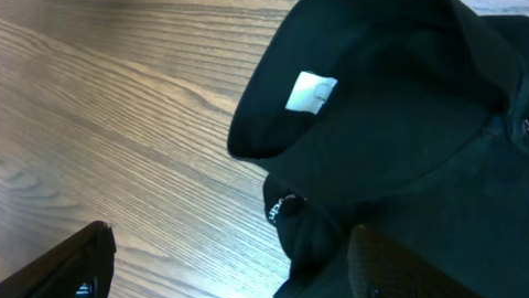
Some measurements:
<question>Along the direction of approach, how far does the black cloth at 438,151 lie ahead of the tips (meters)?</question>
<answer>0.129 meters</answer>
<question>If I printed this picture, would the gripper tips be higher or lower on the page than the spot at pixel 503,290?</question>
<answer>higher</answer>
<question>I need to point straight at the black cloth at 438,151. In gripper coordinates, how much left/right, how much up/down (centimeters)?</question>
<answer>right by 13.5 centimeters, down by 4.9 centimeters</answer>
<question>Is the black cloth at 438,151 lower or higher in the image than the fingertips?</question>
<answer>higher</answer>
